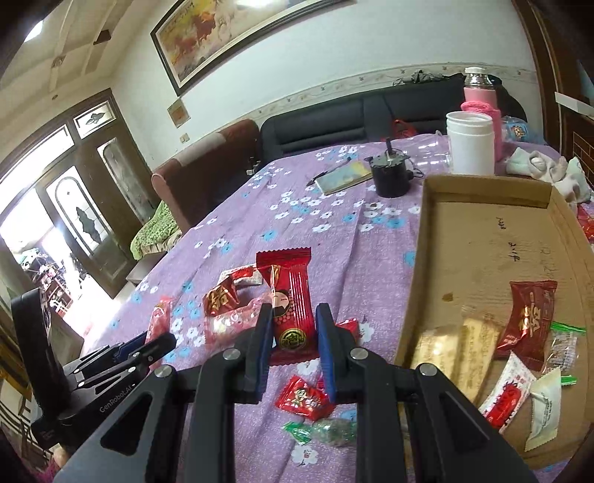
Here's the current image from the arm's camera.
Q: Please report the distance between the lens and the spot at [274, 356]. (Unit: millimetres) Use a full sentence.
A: The camera is separated from the spot at [274, 356] by 106 millimetres.
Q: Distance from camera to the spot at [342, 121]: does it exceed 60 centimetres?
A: Yes
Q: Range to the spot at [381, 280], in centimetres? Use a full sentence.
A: Along the camera's viewing axis, the spot at [381, 280] is 22.0 centimetres out.
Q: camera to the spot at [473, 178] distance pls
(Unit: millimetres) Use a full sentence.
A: The spot at [473, 178] lies at roughly 212 millimetres from the camera.
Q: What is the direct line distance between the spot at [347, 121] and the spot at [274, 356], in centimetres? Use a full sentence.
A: From the spot at [347, 121] to the spot at [274, 356] it is 145.2 centimetres.
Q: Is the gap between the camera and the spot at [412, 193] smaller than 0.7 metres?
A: Yes
